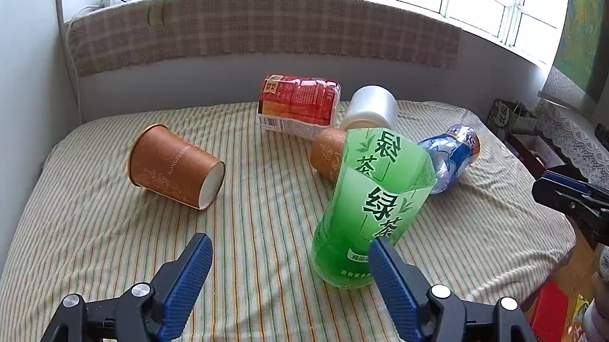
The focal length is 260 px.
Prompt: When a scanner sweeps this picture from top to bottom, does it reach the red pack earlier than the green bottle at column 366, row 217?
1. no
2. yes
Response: 2

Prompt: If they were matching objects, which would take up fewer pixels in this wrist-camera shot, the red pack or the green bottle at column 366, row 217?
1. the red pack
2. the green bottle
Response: 1

